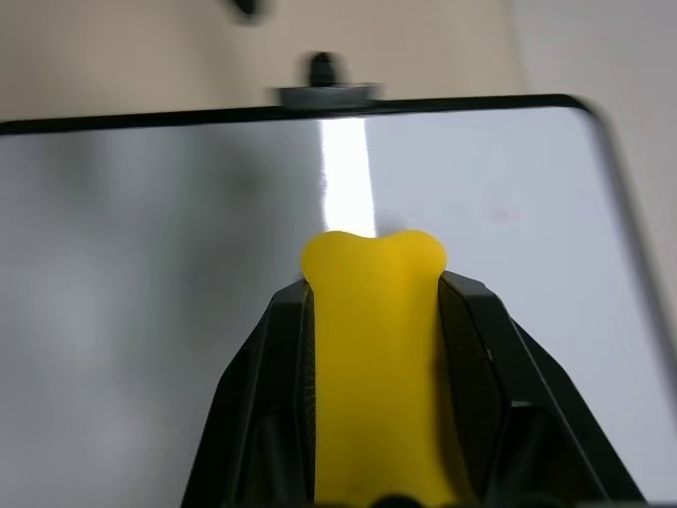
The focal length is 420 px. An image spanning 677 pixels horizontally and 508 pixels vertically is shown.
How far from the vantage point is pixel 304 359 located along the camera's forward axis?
7.0cm

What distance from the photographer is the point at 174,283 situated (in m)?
0.105

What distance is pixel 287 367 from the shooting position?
67 millimetres

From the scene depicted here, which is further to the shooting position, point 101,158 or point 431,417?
point 101,158

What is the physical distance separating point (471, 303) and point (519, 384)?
0.064ft

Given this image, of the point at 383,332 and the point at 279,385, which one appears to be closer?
the point at 279,385

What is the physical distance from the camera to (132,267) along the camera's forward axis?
105 millimetres

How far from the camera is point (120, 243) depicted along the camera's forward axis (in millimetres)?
106

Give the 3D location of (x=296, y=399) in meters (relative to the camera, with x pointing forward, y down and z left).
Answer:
(0.062, 0.022, 0.005)

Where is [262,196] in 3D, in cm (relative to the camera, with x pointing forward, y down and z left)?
(11.4, -1.6, 1.9)

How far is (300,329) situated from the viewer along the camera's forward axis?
76 mm

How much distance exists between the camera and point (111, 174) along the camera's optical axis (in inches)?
4.29

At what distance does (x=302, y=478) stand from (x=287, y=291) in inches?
1.49

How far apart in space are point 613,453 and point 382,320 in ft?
0.148

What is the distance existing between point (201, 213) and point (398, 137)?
0.060m

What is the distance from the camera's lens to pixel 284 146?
0.385 feet

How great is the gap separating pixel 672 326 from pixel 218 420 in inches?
4.87

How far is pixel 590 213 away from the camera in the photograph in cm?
11.9

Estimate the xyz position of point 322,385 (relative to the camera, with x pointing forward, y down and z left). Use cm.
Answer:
(8.3, 2.6, 0.2)
